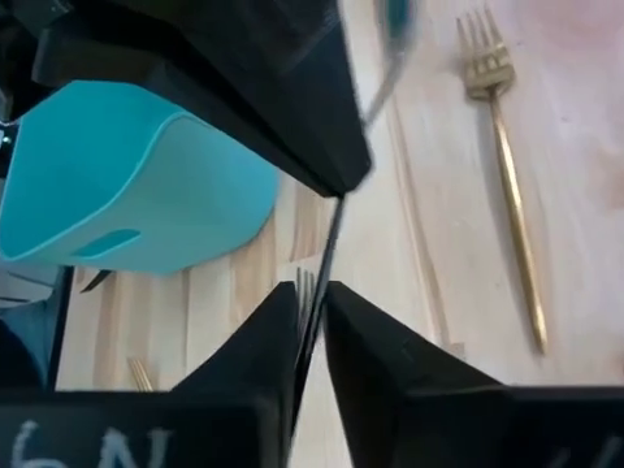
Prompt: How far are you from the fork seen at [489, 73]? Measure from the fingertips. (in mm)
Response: 195 millimeters

